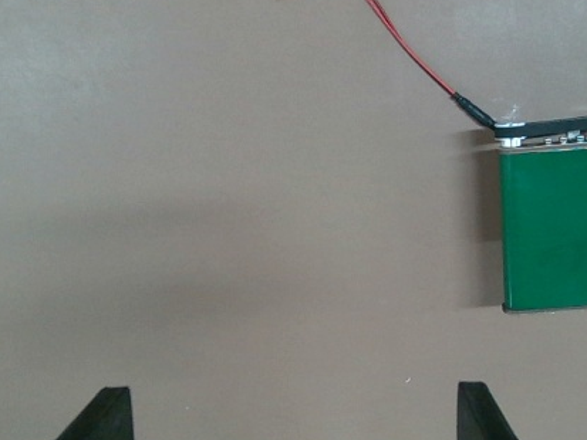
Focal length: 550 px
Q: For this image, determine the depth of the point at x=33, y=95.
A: 57.5 centimeters
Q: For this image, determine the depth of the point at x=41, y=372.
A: 64.8 centimeters
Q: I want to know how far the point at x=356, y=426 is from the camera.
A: 62.8 centimeters
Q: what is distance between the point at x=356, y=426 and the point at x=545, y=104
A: 40.5 centimeters
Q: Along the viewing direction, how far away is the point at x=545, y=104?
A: 52.9 centimeters
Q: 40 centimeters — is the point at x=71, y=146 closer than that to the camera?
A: nope
